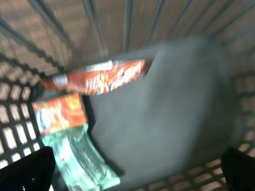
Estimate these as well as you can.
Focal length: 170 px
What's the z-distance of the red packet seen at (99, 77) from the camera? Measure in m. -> 0.289 metres
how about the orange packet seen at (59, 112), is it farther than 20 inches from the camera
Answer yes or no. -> no
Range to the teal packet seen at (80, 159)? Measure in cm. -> 28.2 centimetres
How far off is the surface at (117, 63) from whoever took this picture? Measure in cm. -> 30.0 centimetres
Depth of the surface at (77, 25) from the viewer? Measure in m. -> 0.168 metres
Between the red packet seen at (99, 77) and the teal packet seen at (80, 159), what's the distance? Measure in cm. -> 13.7 centimetres
